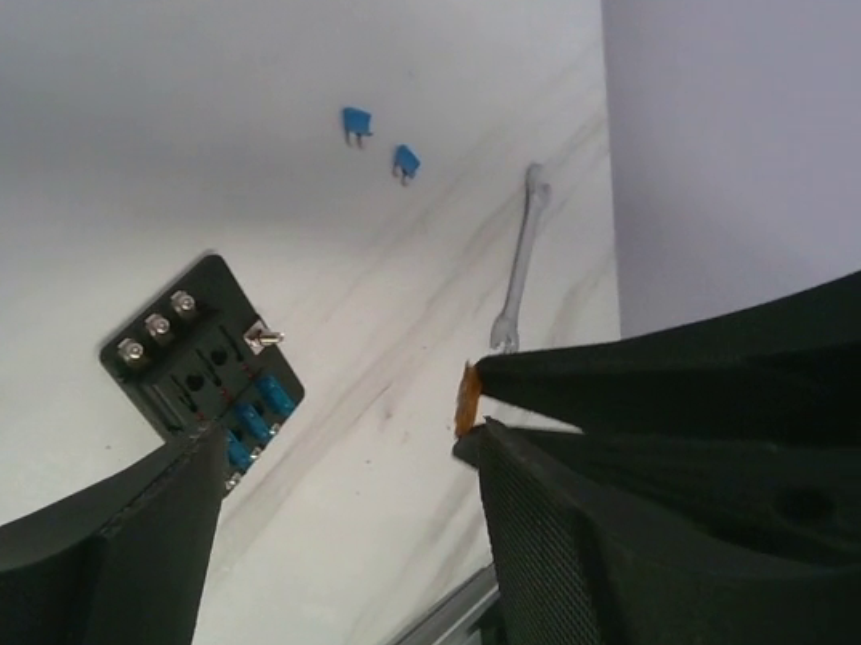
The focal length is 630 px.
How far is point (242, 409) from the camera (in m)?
0.26
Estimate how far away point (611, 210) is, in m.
0.65
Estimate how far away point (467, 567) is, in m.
0.44
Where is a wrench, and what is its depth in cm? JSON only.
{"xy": [537, 191], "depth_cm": 50.8}
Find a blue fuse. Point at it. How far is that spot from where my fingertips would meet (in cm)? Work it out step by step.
Where the fingertips would meet: at (324, 426), depth ≈ 15.0 cm
Blue fuse: at (266, 384), depth ≈ 26.7 cm
Forward = object depth − fingertip depth = 26.7 − 15.0 = 11.7 cm
Right of the fingertips ≈ -3.0 cm
Down from the fingertips ≈ -0.4 cm
Distance = √(forward² + right² + down²) = √(11.7² + (-3.0)² + (-0.4)²) = 12.1 cm
